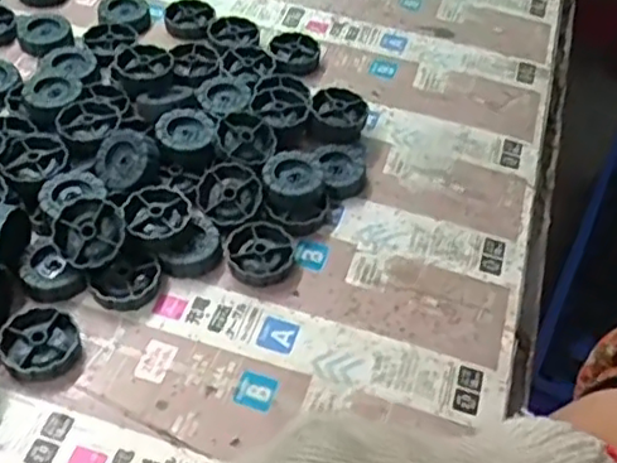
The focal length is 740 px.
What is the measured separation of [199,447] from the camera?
36.6cm

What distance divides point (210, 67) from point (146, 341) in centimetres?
22.7

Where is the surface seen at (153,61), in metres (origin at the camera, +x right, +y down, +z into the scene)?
(-0.108, -0.118, 0.515)

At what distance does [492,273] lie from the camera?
0.447 metres

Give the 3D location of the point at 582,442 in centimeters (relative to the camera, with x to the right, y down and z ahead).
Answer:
(9.0, 6.9, 24.5)

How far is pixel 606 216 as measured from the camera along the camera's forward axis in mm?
1245

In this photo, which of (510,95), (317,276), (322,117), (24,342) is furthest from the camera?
(510,95)

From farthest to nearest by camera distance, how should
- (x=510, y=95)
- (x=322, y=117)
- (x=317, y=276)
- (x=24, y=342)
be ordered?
1. (x=510, y=95)
2. (x=322, y=117)
3. (x=317, y=276)
4. (x=24, y=342)

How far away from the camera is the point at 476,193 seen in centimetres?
48.3

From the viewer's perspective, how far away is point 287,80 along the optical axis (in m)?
0.528

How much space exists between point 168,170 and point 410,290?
0.552ft

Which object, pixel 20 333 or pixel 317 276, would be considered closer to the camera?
pixel 20 333

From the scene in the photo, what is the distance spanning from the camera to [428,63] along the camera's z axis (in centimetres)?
56.2

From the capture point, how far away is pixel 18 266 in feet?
1.336

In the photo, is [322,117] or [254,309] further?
[322,117]

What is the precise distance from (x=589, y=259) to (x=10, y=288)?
1.101 m

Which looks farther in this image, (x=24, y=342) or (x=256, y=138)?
(x=256, y=138)

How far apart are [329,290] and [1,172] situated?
206 mm

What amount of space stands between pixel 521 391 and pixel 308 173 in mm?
178

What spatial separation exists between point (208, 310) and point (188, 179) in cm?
9.4

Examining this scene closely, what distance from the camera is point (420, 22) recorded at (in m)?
0.596

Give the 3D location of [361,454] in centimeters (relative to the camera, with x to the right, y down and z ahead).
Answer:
(1.6, 6.8, 22.8)

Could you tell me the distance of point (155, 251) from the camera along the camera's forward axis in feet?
1.389
